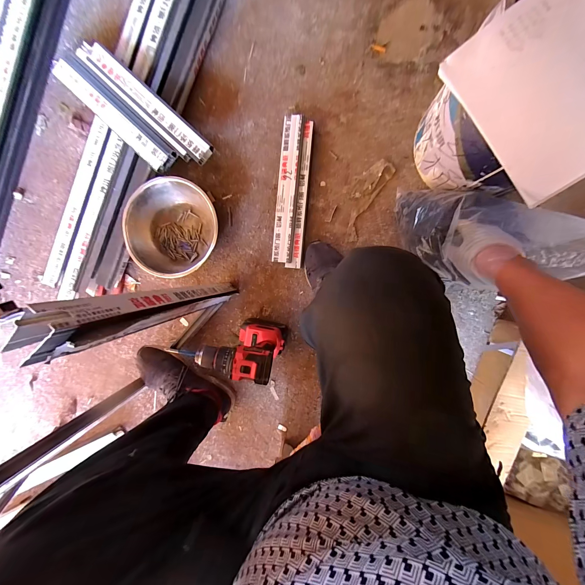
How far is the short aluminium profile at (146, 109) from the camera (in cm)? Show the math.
Opposite edges: (84, 46), (206, 161)
Actual size ~ 39.2 cm
Apparent size = sqrt((206 - 84)**2 + (161 - 46)**2) = 168 px
Focal length ~ 260 px
Depth = focal length * actual size / apparent size = 260 * 39.2 / 168 = 60.7 cm
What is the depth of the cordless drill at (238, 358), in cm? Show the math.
Opposite edges: (168, 350), (270, 374)
Actual size ~ 22.9 cm
Apparent size = sqrt((270 - 168)**2 + (374 - 350)**2) = 105 px
Depth = focal length * actual size / apparent size = 260 * 22.9 / 105 = 56.7 cm
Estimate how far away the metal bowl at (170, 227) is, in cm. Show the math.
Opposite edges: (170, 176), (170, 278)
Actual size ~ 26.1 cm
Apparent size = 278 - 176 = 102 px
Depth = focal length * actual size / apparent size = 260 * 26.1 / 102 = 66.5 cm
